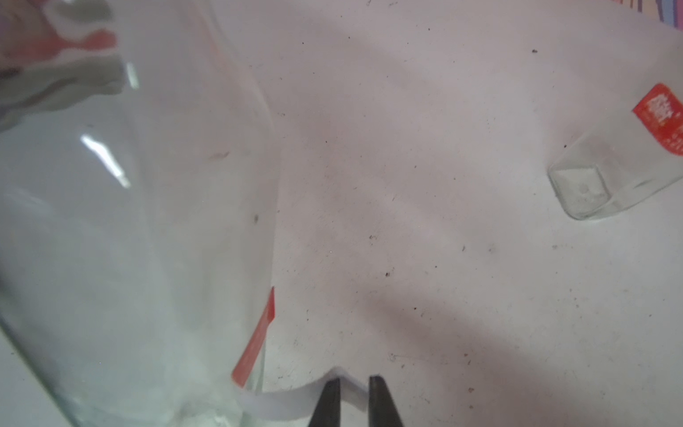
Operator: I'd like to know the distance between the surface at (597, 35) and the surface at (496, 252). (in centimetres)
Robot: 31.6
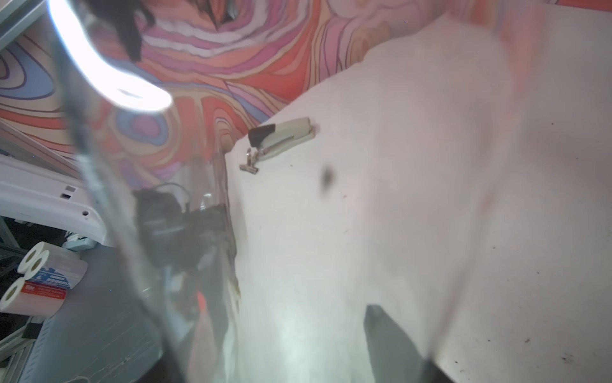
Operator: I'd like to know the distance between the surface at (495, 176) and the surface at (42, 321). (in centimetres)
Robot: 93.6
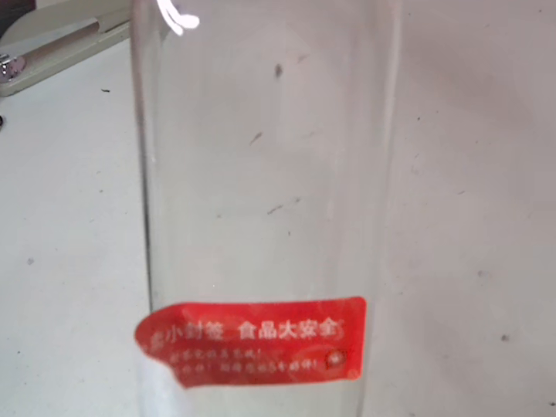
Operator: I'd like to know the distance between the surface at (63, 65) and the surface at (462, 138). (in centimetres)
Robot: 31.5
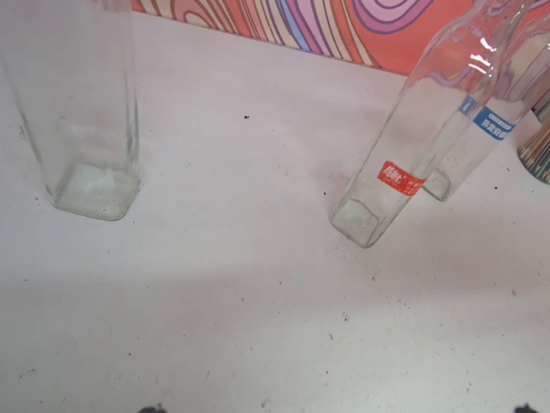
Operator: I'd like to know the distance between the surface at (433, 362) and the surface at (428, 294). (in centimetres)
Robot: 6.6
